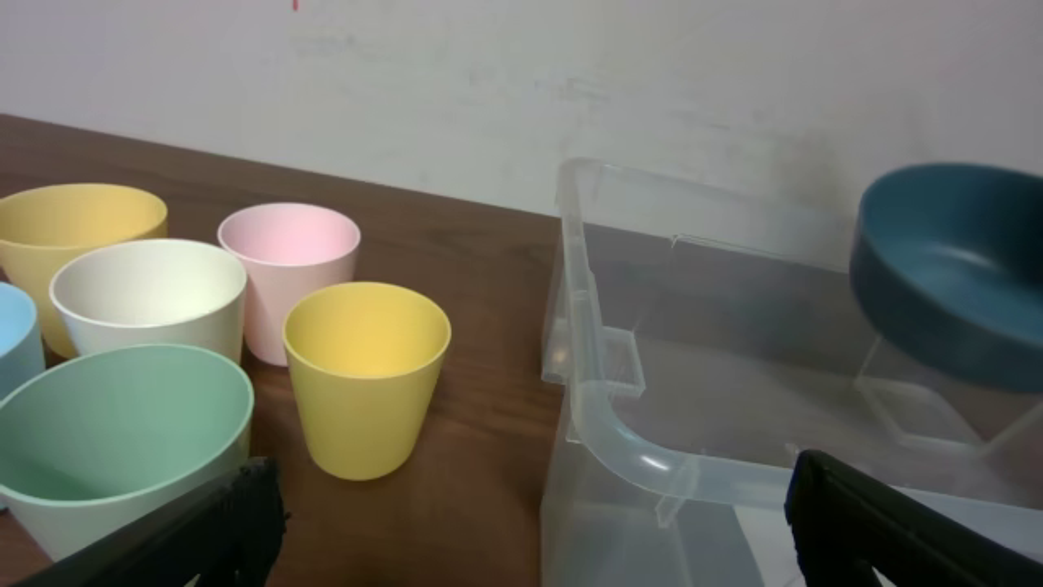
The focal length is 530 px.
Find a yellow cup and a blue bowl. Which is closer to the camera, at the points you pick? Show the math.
Yellow cup: at (367, 333), depth: about 29.3 cm
Blue bowl: at (947, 258), depth: about 34.7 cm
Compare the depths: 29.3 < 34.7
Answer: yellow cup
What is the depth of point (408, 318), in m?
0.28
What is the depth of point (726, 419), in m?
0.38
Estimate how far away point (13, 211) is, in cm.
27.9
